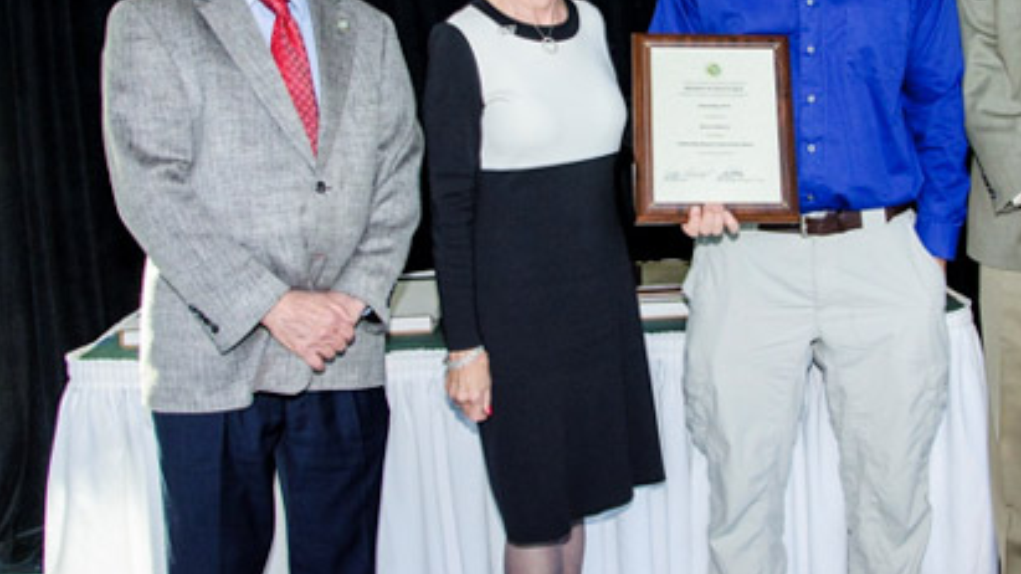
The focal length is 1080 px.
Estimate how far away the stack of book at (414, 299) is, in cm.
262.1
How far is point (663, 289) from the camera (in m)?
2.613
